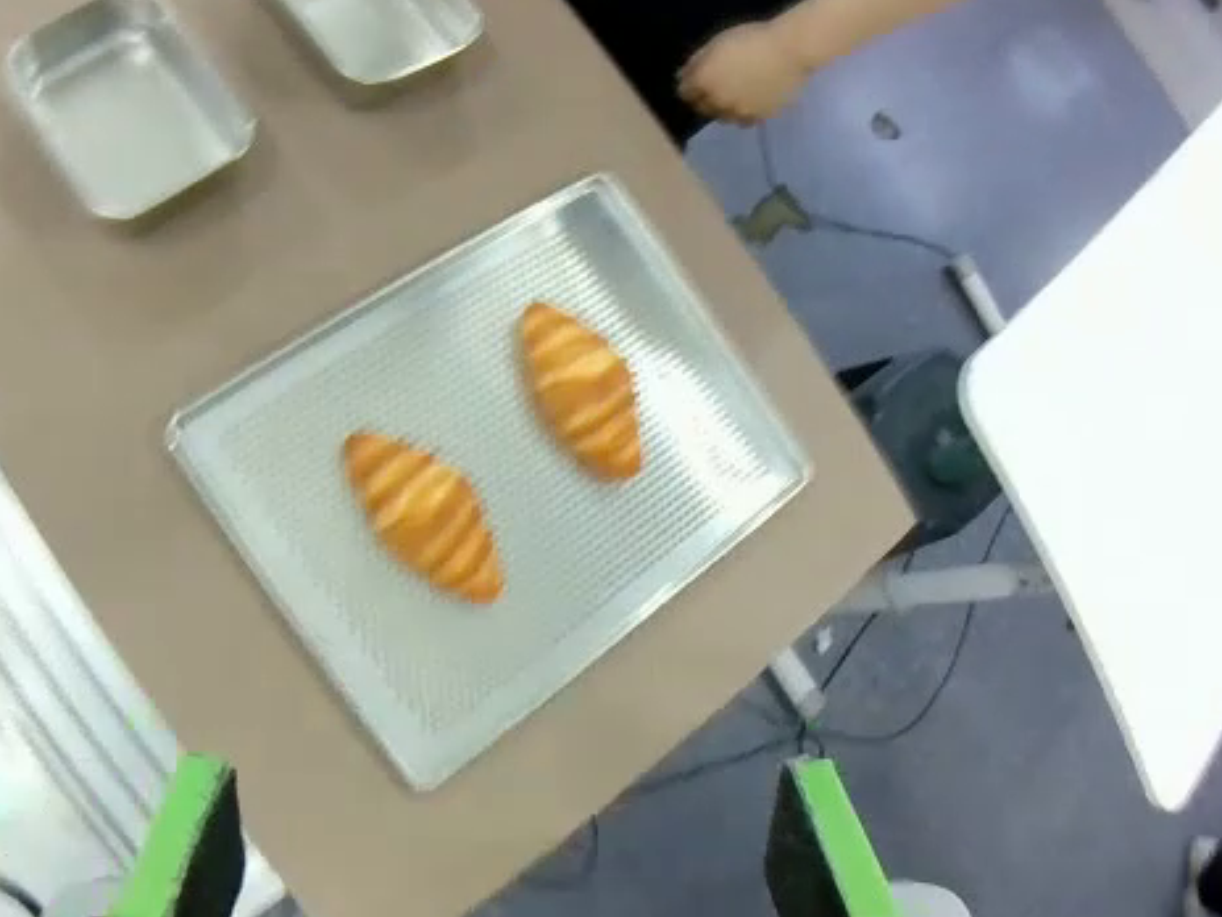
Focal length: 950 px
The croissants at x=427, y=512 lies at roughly 62 centimeters from the camera.
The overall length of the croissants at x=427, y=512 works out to 13 centimeters.
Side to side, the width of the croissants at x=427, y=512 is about 7 centimeters.
